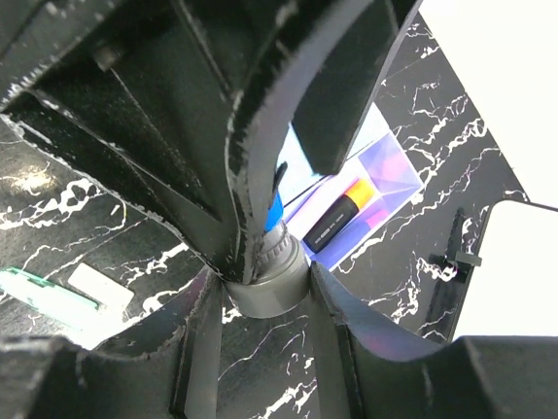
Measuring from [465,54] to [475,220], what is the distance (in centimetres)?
23.3

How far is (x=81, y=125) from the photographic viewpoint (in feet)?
0.261

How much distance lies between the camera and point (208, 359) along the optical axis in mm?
100

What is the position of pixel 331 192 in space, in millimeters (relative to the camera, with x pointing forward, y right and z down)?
(432, 60, -18)

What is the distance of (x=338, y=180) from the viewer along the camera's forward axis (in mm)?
438

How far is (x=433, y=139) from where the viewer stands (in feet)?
1.732

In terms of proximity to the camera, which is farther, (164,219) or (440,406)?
(164,219)

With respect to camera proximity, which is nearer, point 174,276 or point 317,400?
point 174,276

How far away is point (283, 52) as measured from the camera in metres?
0.047

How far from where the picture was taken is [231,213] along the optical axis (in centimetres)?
9.0

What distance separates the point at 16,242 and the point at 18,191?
4.6 centimetres

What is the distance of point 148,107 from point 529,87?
22.30 inches

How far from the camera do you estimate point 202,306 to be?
97mm

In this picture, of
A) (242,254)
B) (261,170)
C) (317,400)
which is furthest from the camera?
(317,400)

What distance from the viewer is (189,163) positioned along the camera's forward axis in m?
0.087

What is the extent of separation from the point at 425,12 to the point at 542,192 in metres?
0.315

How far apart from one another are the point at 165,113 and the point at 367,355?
0.061m

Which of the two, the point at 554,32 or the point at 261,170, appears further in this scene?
the point at 554,32

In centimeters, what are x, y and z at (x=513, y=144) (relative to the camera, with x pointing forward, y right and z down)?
(55.9, 34.2, -9.5)

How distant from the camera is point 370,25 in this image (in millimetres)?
108

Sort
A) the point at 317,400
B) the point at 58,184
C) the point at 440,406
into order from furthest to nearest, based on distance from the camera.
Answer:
the point at 317,400 → the point at 58,184 → the point at 440,406

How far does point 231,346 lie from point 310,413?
0.377ft

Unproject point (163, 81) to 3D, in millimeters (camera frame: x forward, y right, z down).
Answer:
(72, -22, -24)
